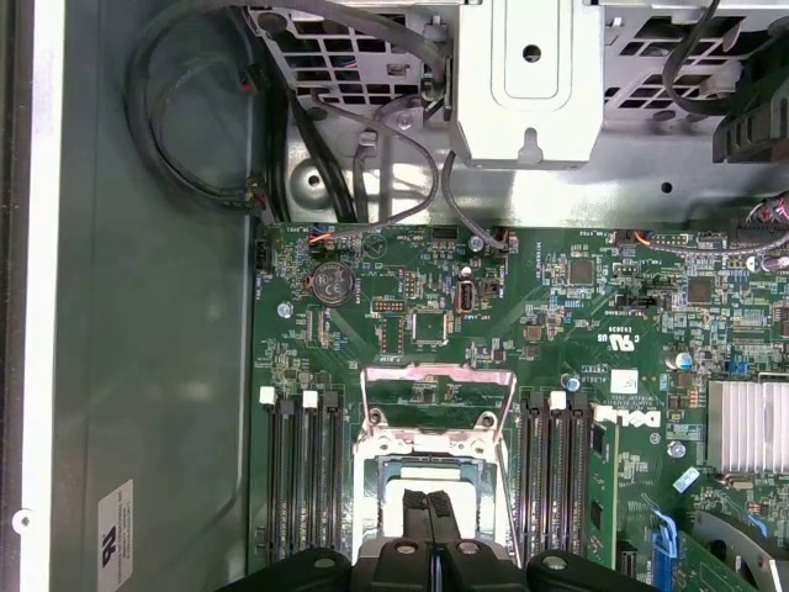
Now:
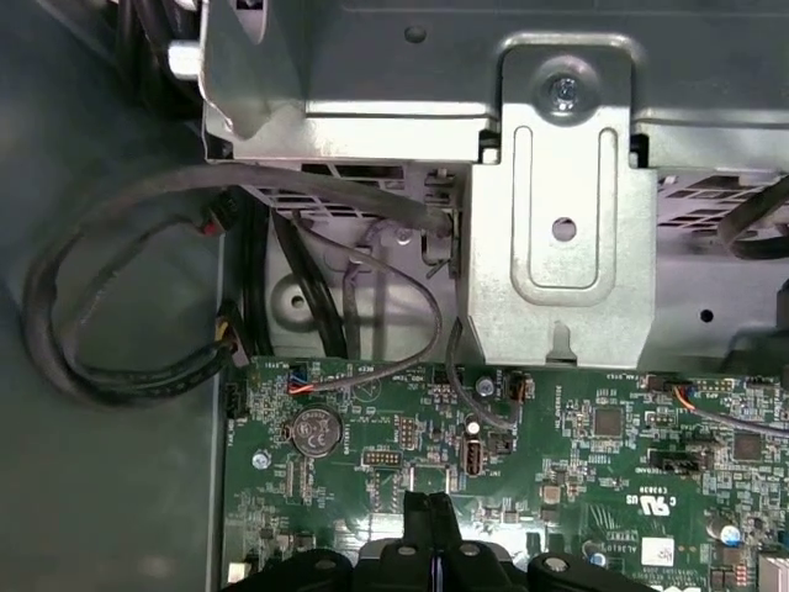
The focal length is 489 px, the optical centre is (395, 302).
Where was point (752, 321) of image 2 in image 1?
[706, 191]
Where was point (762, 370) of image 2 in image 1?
[712, 228]
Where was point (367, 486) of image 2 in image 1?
[376, 330]
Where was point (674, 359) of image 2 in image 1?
[640, 223]
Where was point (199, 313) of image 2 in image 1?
[233, 173]
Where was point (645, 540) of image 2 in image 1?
[613, 372]
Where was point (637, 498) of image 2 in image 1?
[607, 337]
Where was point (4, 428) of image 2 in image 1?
[114, 171]
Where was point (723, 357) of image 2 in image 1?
[681, 222]
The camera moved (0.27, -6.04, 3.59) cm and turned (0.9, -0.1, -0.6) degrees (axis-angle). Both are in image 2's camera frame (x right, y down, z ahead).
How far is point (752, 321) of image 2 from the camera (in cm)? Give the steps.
Same point in image 1: (706, 191)
Lens distortion: small
Corrected for the turn = (706, 191) rotated by (-0.9, 0.1, 0.6) degrees = (707, 202)
Parallax in y = 202 − 321 = -119 px
Pixels from centre = 202 − 302 = -100 px
Depth = (focal length × move down − pixels from centre × move ahead) / parallax = (489 × (-6.04) − (-100) × 3.59) / (-119) = (-2953.56 − (-359)) / (-119) = -2594.56 / (-119) = 21.8 cm
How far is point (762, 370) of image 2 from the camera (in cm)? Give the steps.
Same point in image 1: (712, 228)
Lens distortion: small
Corrected for the turn = (712, 228) rotated by (-0.9, 0.1, 0.6) degrees = (713, 239)
Parallax in y = 239 − 370 = -131 px
Pixels from centre = 239 − 302 = -63 px
Depth = (focal length × move down − pixels from centre × move ahead) / parallax = (489 × (-6.04) − (-63) × 3.59) / (-131) = (-2953.56 − (-226.17)) / (-131) = -2727.39 / (-131) = 20.8 cm
